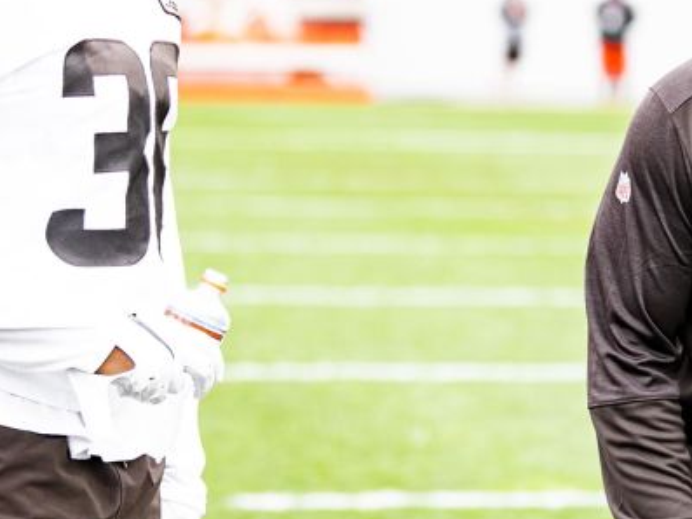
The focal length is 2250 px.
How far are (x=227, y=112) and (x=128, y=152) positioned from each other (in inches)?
1018

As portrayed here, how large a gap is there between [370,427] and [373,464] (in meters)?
0.75

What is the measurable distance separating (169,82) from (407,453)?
6.05 metres

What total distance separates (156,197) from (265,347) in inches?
339

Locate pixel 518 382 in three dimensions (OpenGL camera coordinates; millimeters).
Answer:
(834, -594, -10856)

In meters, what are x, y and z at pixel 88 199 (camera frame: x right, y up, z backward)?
(-0.34, 0.08, -3.05)

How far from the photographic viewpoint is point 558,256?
15.4 metres

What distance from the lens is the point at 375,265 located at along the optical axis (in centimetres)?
1492

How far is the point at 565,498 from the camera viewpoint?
330 inches

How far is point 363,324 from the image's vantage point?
12561 mm

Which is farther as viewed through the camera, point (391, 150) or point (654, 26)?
point (654, 26)

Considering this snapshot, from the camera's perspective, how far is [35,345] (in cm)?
294

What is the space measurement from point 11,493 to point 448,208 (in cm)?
1531

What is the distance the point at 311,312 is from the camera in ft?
42.6

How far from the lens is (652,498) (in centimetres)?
343

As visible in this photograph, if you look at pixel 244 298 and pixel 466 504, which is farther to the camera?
pixel 244 298

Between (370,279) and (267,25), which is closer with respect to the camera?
(370,279)

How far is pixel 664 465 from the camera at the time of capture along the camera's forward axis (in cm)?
345

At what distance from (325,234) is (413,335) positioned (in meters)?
4.31

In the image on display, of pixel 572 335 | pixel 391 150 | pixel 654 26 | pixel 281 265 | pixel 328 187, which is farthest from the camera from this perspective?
pixel 654 26

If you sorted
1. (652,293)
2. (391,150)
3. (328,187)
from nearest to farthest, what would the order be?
(652,293) → (328,187) → (391,150)

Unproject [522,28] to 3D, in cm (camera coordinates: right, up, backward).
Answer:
(291, 382, -3698)

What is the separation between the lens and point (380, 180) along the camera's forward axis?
67.0 ft
